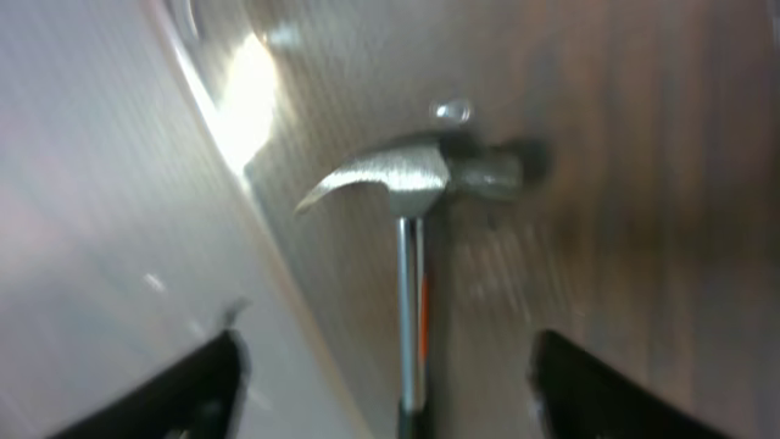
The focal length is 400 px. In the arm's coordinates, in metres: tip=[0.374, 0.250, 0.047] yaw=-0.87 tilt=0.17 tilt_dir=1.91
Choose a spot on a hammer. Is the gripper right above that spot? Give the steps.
Hammer: pixel (427, 165)
Spot straight below the gripper: (408, 266)
Gap right in the image: about 0.006 m
Gap up in the image: about 0.041 m
Image right, in the arm's axes = (cos(yaw), sin(yaw)) = (cos(-0.87), sin(-0.87)) = (0.645, -0.764)
Image up, in the arm's axes = (-sin(yaw), cos(yaw)) = (0.764, 0.645)
Move = gap right * image right + gap up * image up = 0.006 * (0.645, -0.764) + 0.041 * (0.764, 0.645) = (0.035, 0.022) m
New position = tip + move = (0.374, 0.250) + (0.035, 0.022) = (0.409, 0.272) m
Distance to move = sqrt(0.035^2 + 0.022^2) = 0.041 m
Lined up (within 0.02 m)? 0.041 >= 0.02, so no
